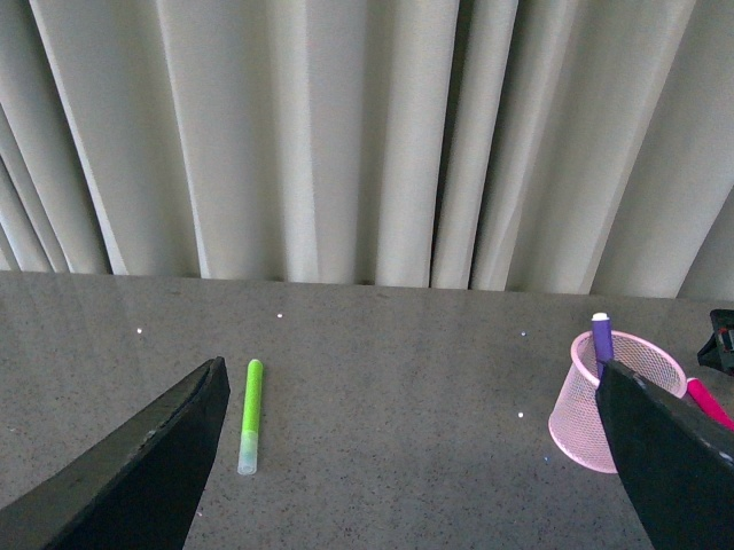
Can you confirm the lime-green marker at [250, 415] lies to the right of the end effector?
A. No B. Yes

A

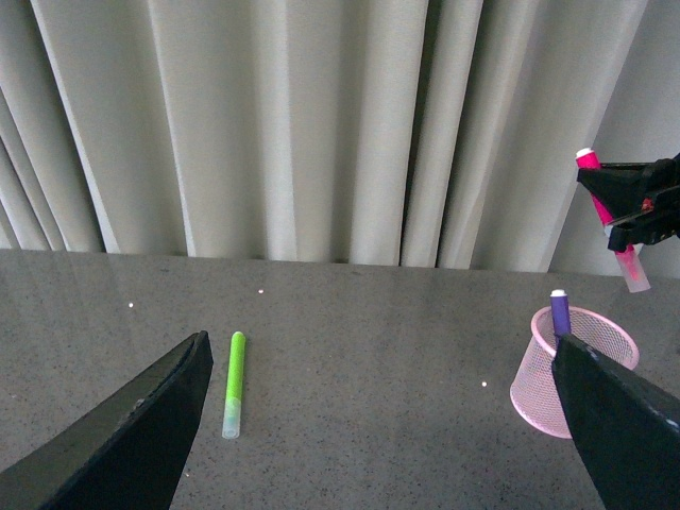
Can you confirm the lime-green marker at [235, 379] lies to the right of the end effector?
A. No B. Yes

A

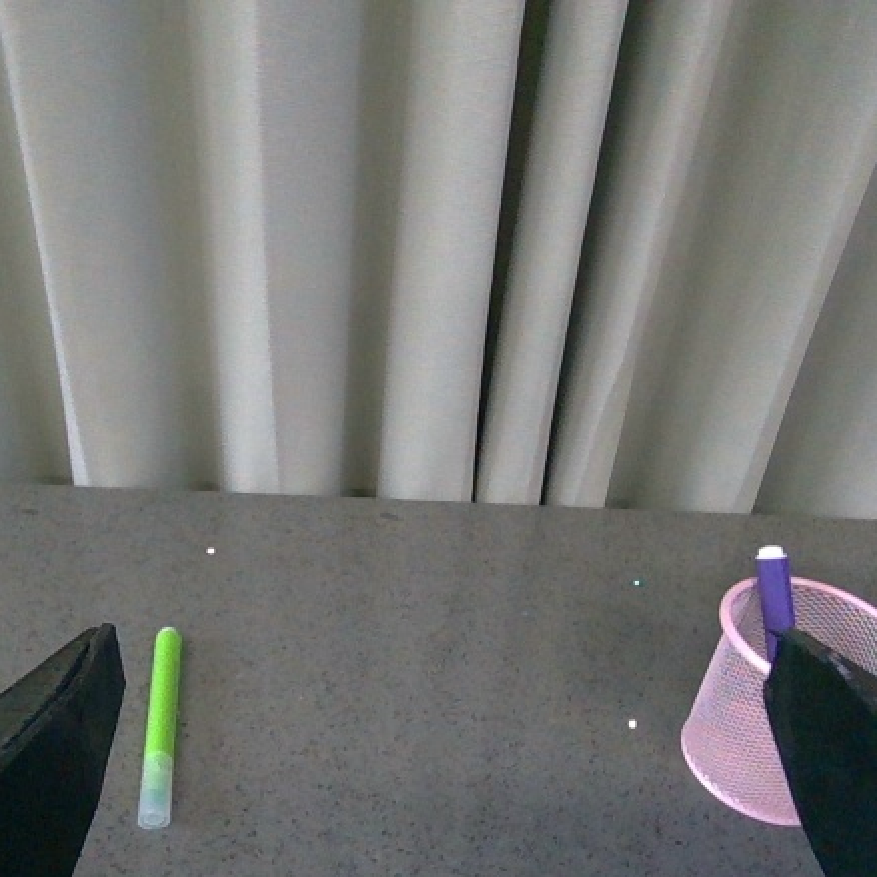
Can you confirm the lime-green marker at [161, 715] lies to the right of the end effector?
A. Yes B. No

B

